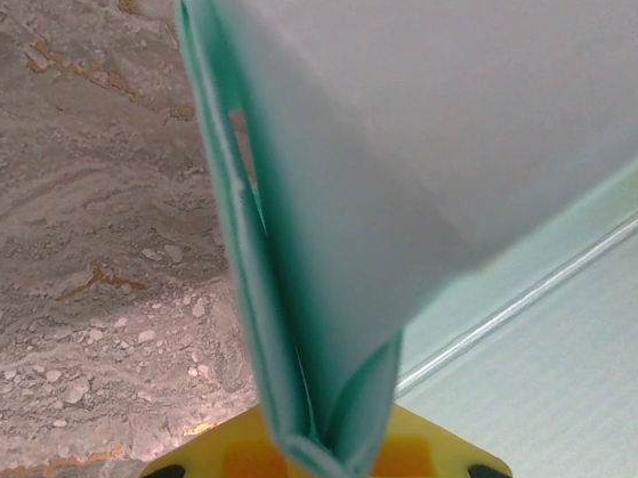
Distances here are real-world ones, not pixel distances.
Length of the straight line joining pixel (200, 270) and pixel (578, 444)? 0.162 meters
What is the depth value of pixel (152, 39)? 0.113 meters
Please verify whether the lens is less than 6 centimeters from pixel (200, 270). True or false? False
